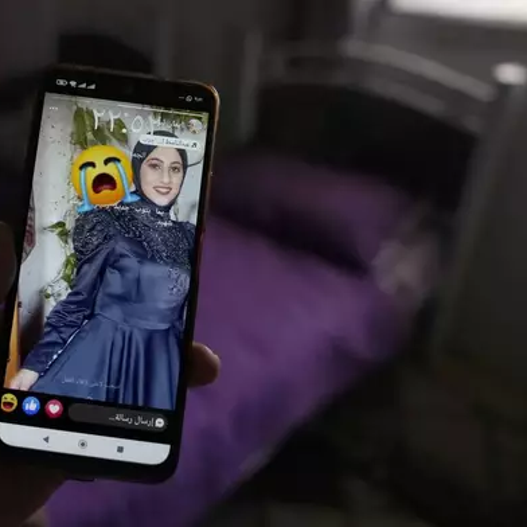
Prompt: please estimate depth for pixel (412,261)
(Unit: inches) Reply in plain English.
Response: Pixel (412,261) sits 26.2 in from the camera.

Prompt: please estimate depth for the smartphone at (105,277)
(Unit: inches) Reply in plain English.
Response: The smartphone at (105,277) sits 19.1 in from the camera.

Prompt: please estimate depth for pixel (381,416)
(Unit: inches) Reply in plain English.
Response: Pixel (381,416) sits 25.8 in from the camera.

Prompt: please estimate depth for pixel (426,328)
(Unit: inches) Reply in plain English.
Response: Pixel (426,328) sits 26.3 in from the camera.

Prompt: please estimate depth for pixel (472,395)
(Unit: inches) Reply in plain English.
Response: Pixel (472,395) sits 26.1 in from the camera.

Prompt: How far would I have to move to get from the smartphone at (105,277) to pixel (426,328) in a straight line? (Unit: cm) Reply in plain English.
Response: The distance of the smartphone at (105,277) from pixel (426,328) is about 25.3 cm.

